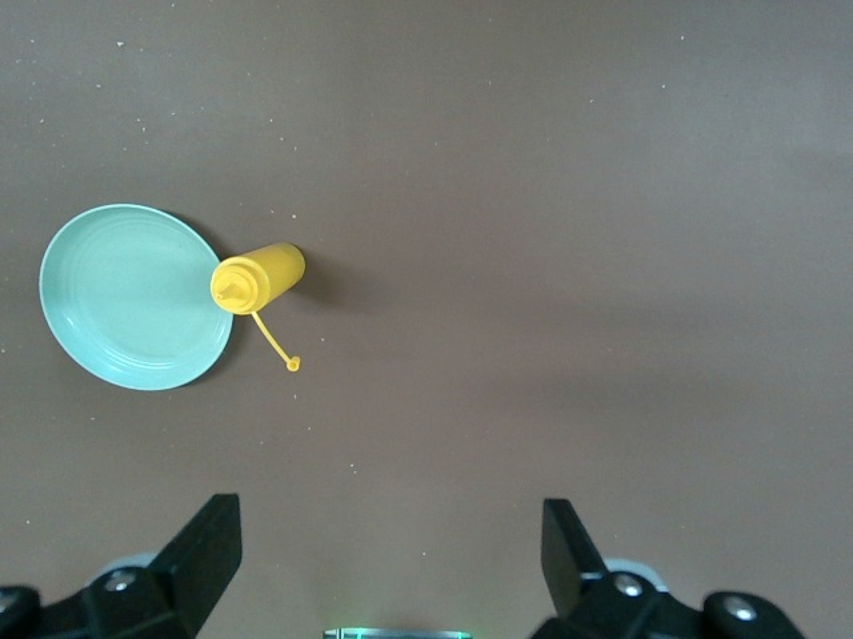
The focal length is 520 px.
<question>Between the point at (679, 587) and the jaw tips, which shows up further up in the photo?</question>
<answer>The jaw tips</answer>
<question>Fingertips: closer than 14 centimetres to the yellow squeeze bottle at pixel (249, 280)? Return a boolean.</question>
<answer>False</answer>
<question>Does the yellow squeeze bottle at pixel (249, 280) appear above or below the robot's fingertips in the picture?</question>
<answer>Above</answer>
